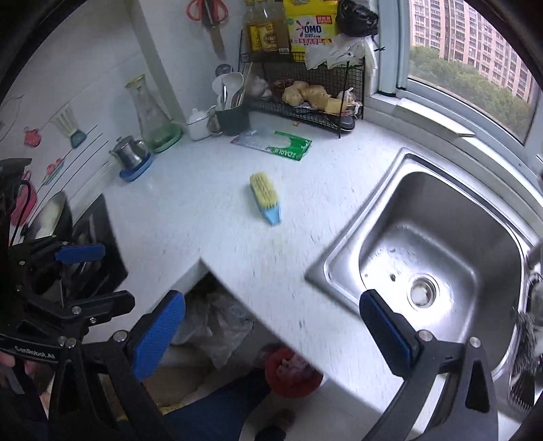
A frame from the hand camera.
> From the camera's point of view, how much farther is the red bin near (292, 373) than the surface at (186, 84)? Report lengths in m.
0.262
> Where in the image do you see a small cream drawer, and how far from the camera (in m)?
not found
> Which would the camera see as farther away: the surface at (332, 181) or the surface at (291, 295)?
surface at (332, 181)
> Give a pixel on a plastic bag, and its distance along the optical axis in m.
(217, 326), 0.780 m
> Depth estimate for the steel sink near (441, 237), please. Report lengths in m.
0.398
